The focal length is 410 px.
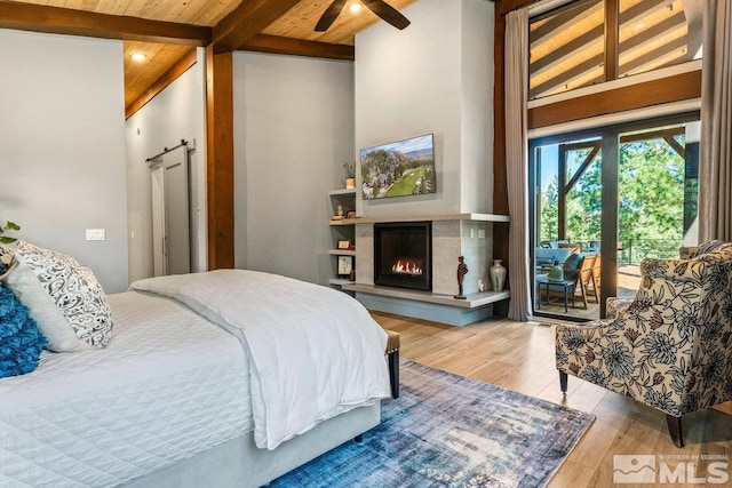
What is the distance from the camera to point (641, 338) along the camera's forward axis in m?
2.08

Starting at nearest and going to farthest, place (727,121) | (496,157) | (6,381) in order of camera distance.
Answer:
(6,381)
(727,121)
(496,157)

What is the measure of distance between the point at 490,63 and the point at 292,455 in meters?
4.55

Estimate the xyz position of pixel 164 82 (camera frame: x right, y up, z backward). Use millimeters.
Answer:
(-3237, 2586, -6496)

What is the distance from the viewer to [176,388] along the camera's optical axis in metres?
1.37

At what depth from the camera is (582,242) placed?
4387mm

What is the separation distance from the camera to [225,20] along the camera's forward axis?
181 inches

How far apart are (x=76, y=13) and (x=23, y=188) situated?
186 centimetres

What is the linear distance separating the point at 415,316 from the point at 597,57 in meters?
3.34

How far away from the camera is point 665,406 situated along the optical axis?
1989 millimetres

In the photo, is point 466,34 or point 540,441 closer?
point 540,441

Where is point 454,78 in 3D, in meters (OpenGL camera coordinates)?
(0.95, 1.78, -4.34)

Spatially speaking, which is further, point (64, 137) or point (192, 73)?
point (192, 73)

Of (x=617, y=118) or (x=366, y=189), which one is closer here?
(x=617, y=118)

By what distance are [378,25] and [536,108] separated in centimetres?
219

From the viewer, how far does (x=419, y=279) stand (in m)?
4.70

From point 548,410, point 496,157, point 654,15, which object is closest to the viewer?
point 548,410

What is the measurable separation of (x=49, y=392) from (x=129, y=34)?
180 inches

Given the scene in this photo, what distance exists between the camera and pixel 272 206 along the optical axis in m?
5.39

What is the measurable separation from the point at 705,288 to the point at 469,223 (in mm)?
2596

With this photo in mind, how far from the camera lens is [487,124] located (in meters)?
4.68

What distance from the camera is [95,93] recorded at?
13.8 ft

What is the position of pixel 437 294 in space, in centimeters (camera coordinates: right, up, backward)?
(79, -55, -445)
